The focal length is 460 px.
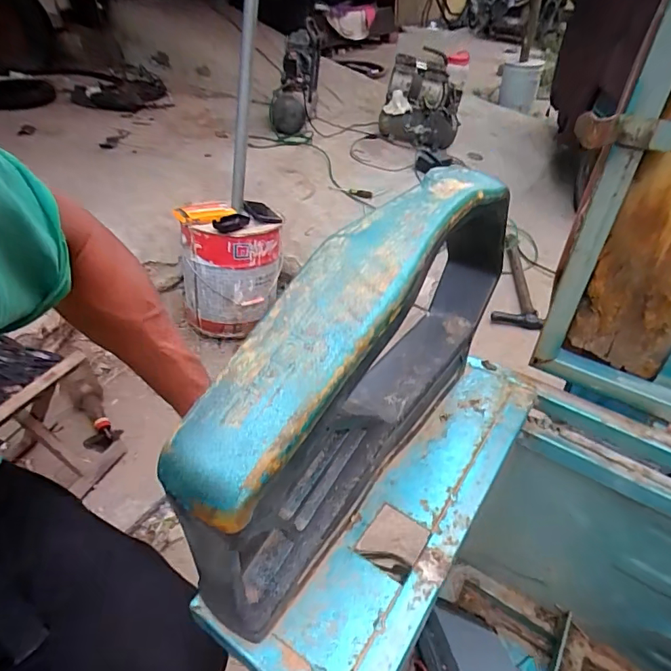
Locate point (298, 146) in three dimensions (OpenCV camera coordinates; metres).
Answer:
(-0.184, -0.945, 2.310)

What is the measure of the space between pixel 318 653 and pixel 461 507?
0.136m

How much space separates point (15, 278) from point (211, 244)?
0.981 meters

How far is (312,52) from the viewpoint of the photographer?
2.278 metres

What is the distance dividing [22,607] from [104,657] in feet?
0.265

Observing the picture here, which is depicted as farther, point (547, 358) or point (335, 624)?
point (547, 358)

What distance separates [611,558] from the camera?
0.466 meters

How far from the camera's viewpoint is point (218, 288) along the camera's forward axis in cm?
130.9

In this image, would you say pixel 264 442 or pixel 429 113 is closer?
pixel 264 442

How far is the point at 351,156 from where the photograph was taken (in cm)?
247.0

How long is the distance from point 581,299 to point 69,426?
121.5cm

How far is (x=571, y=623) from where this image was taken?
1.750 feet

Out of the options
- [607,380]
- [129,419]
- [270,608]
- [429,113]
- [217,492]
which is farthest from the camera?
[429,113]

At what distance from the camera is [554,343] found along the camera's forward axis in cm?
43.2

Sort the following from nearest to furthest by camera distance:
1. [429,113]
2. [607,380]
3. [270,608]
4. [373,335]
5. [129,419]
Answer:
[373,335]
[270,608]
[607,380]
[129,419]
[429,113]

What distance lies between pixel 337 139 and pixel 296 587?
100.59 inches

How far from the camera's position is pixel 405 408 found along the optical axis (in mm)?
342

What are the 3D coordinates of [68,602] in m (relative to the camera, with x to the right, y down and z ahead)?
(-0.229, 0.229, 0.396)

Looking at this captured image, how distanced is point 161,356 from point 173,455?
0.938ft

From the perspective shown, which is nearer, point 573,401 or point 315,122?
point 573,401

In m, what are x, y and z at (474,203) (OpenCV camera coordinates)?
(0.086, -0.081, 0.286)

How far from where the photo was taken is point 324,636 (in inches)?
10.50

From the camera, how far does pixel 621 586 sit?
1.565ft
